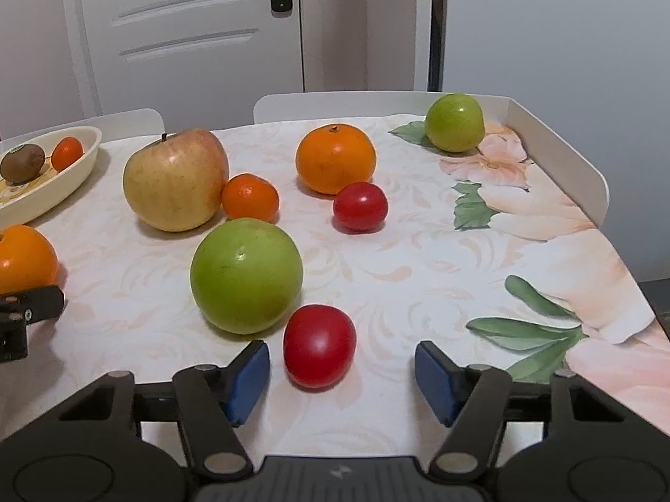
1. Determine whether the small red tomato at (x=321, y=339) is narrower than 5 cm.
Yes.
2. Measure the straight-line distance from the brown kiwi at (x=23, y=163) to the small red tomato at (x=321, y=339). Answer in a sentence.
Going straight from the brown kiwi at (x=23, y=163) to the small red tomato at (x=321, y=339) covers 38.2 cm.
